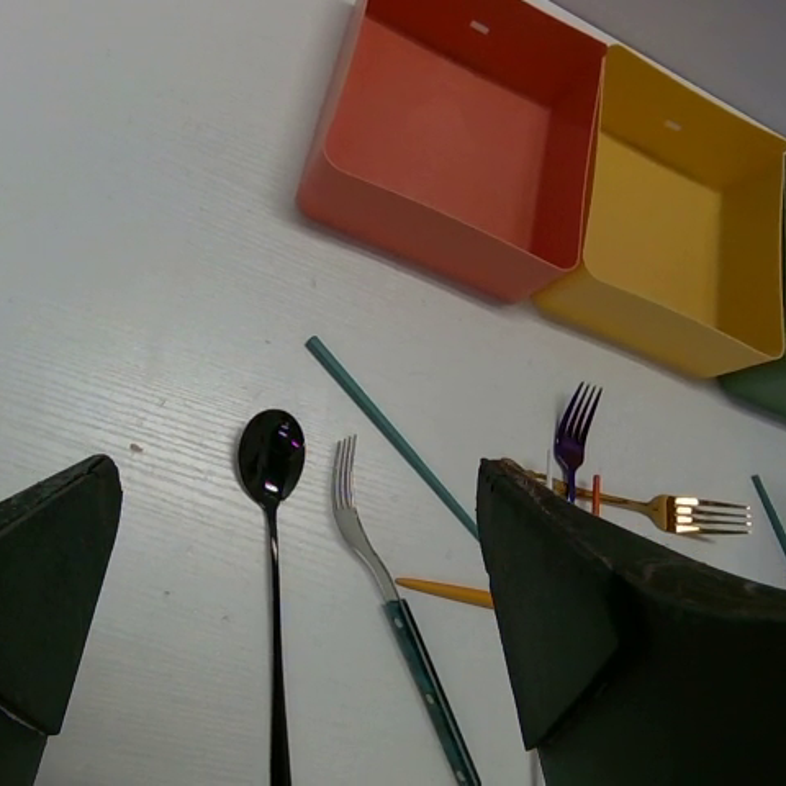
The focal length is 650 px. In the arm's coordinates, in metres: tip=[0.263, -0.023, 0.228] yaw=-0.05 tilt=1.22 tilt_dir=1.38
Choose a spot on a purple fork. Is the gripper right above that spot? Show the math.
Purple fork: at (572, 429)
Going straight down, the gripper lands at: (164, 544)
Error right in the picture ≈ 0.274 m
Error up in the picture ≈ 0.087 m
Picture right, in the arm's axes = (cos(yaw), sin(yaw)) = (cos(-0.05), sin(-0.05)) = (0.999, -0.050)
Picture up, in the arm's axes = (-sin(yaw), cos(yaw)) = (0.050, 0.999)
Move = error right · picture right + error up · picture up = 0.274 · (0.999, -0.050) + 0.087 · (0.050, 0.999) = (0.278, 0.073) m
New position = tip + move = (0.263, -0.023) + (0.278, 0.073) = (0.541, 0.050) m
Length of the move = √(0.278² + 0.073²) = 0.287 m
Lined up (within 0.02 m)? 0.287 ≥ 0.02, so no
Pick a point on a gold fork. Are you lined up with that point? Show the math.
Gold fork: at (675, 514)
Going straight down, the gripper lands at: (164, 544)
Error right in the picture ≈ 0.358 m
Error up in the picture ≈ 0.031 m
Picture right, in the arm's axes = (cos(yaw), sin(yaw)) = (cos(-0.05), sin(-0.05)) = (0.999, -0.050)
Picture up, in the arm's axes = (-sin(yaw), cos(yaw)) = (0.050, 0.999)
Move = error right · picture right + error up · picture up = 0.358 · (0.999, -0.050) + 0.031 · (0.050, 0.999) = (0.359, 0.013) m
New position = tip + move = (0.263, -0.023) + (0.359, 0.013) = (0.622, -0.010) m
Length of the move = √(0.359² + 0.013²) = 0.359 m
Lined up (within 0.02 m)? 0.359 ≥ 0.02, so no
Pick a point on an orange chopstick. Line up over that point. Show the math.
Orange chopstick: at (470, 596)
Going straight down, the gripper lands at: (164, 544)
Error right in the picture ≈ 0.187 m
Error up in the picture ≈ -0.026 m
Picture right, in the arm's axes = (cos(yaw), sin(yaw)) = (cos(-0.05), sin(-0.05)) = (0.999, -0.050)
Picture up, in the arm's axes = (-sin(yaw), cos(yaw)) = (0.050, 0.999)
Move = error right · picture right + error up · picture up = 0.187 · (0.999, -0.050) + (-0.026) · (0.050, 0.999) = (0.186, -0.035) m
New position = tip + move = (0.263, -0.023) + (0.186, -0.035) = (0.449, -0.058) m
Length of the move = √(0.186² + (-0.035)²) = 0.189 m
Lined up already (within 0.02 m)? 0.189 ≥ 0.02, so no
